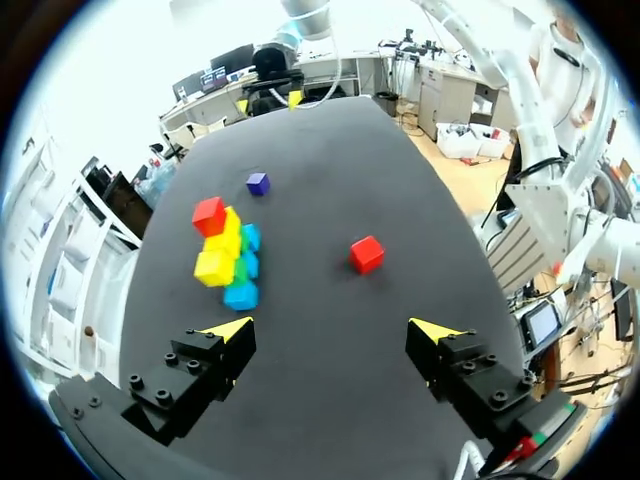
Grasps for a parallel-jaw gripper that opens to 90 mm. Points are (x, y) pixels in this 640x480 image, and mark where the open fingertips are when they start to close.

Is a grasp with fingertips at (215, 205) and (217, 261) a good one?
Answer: Yes

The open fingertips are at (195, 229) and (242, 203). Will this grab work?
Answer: Yes

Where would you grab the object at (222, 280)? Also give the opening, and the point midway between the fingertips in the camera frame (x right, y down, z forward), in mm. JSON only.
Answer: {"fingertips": [[194, 242], [241, 204]], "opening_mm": 76, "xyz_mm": [-135, -26, 227]}

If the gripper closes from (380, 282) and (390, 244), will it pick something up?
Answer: No

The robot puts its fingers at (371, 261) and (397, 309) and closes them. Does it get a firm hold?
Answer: No

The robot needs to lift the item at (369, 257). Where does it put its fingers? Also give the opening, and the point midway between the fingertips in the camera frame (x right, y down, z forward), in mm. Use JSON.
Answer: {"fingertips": [[357, 236], [383, 278]], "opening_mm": 72, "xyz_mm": [53, 15, 275]}

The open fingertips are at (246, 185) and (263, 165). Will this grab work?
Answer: No

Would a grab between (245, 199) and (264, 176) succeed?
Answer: Yes

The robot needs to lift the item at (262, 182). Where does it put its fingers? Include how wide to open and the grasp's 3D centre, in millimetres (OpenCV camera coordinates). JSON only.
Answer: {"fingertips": [[253, 200], [271, 176]], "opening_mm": 67, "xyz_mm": [-129, -109, 379]}

